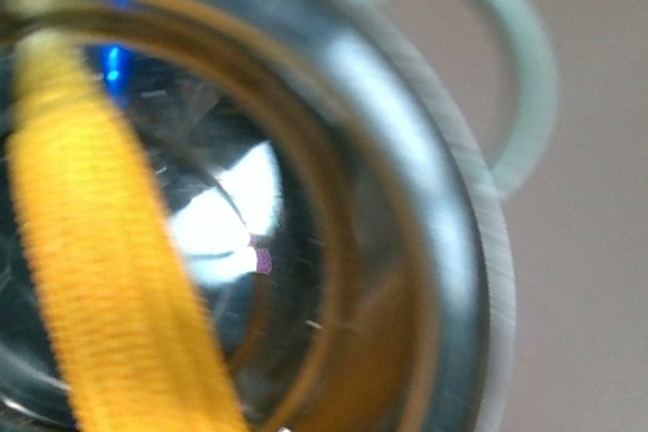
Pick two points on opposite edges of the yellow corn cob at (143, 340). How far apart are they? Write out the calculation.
Real span ≈ 4.9 cm
Opposite edges: (59, 367), (208, 320)
Span in the image = √((208 - 59)² + (367 - 320)²) = 156 px
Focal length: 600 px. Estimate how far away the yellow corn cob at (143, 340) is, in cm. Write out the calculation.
Depth = focal length × real span / span in the image = 600 × 4.9 / 156 = 18.8 cm
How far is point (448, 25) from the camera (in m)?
0.267
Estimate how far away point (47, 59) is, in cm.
19.3
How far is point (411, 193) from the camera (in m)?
0.196
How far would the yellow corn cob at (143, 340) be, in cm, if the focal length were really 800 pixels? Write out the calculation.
Depth = focal length × real span / span in the image = 800 × 4.9 / 156 = 25.1 cm
